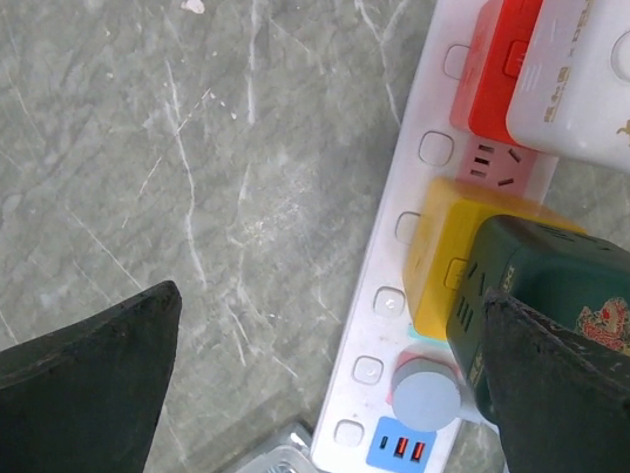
Does the spot at pixel (434,348) or the spot at pixel (81,460) sit farther from the camera? The spot at pixel (434,348).
Depth ordering question: the spot at pixel (514,0) in front of the spot at pixel (356,411) relative to the camera? Yes.
What depth would a depth sensor at the camera report for the spot at pixel (508,2)? About 170 mm.
How far back from the lens is the spot at pixel (162,196)? About 307 mm.
What is the distance between the camera and the spot at pixel (242,346)? About 323 mm.
need distance the spot at pixel (242,346) to the spot at pixel (508,2) About 242 mm.
